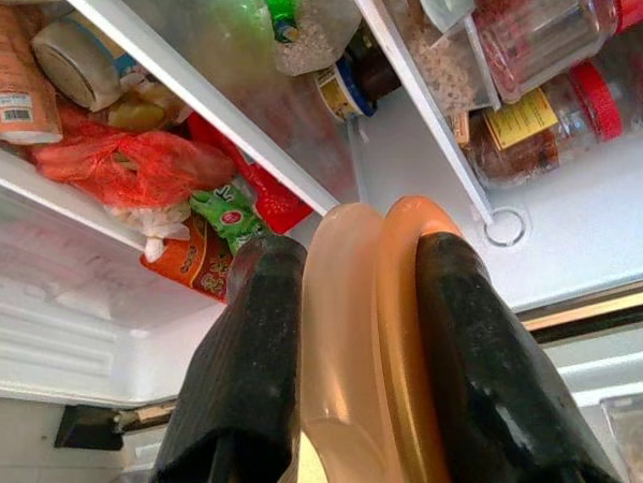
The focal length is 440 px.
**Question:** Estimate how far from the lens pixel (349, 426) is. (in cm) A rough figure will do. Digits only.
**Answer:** 7

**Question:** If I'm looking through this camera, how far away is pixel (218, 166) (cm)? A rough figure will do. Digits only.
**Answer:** 50

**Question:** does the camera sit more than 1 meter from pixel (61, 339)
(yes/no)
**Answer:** no

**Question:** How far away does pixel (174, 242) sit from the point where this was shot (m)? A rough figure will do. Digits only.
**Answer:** 0.52

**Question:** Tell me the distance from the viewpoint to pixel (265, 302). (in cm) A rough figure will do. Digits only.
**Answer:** 7

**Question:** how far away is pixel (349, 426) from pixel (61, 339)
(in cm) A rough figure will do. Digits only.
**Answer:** 75

